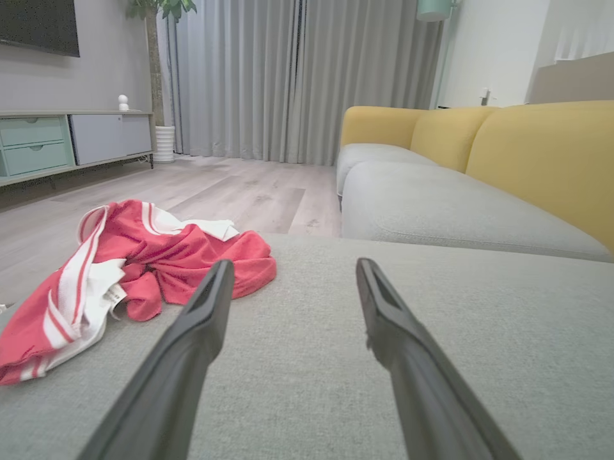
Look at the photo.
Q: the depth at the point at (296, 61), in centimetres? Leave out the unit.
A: 350
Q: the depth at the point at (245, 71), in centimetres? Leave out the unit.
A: 357
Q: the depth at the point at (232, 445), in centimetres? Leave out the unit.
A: 18
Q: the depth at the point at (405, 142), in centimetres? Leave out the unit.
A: 279
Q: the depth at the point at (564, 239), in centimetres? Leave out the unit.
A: 70
